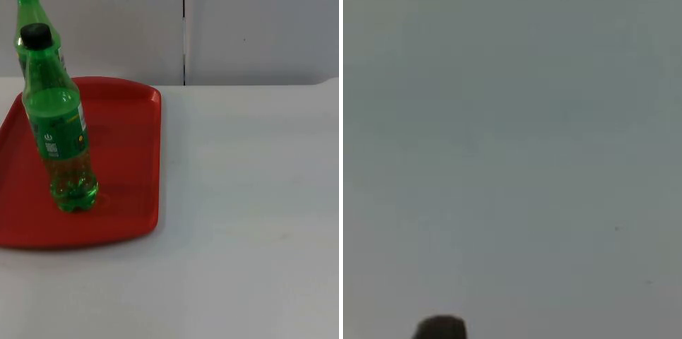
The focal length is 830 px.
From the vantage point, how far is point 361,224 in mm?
476

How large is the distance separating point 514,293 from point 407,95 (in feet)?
0.530

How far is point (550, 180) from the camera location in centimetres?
49.2

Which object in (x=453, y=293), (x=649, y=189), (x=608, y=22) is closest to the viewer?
(x=453, y=293)

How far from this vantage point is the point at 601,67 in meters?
0.549

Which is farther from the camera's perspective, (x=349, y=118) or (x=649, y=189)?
(x=349, y=118)

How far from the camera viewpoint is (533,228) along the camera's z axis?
1.546ft

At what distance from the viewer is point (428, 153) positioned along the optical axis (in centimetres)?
50.7

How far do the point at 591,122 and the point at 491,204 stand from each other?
3.46 inches

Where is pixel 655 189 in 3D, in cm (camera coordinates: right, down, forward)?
(8.3, 1.2, 48.7)

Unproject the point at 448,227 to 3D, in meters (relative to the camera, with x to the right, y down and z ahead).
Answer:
(-0.036, 0.033, 0.473)

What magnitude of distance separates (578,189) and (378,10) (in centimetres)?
20.9

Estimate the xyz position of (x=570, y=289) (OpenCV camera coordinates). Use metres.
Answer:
(0.031, 0.064, 0.448)

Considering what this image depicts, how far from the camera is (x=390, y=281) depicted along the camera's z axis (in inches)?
17.83

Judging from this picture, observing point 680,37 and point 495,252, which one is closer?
point 495,252

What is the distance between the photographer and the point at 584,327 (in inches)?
17.07

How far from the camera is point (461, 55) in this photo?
0.559 meters

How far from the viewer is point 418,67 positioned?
1.813ft

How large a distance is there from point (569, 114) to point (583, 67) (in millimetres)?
42

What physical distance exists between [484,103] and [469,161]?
0.160ft

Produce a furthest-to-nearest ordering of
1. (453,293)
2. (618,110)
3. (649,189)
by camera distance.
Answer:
(618,110), (649,189), (453,293)

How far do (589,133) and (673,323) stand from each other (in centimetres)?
13.4

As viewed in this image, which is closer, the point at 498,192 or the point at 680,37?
the point at 498,192
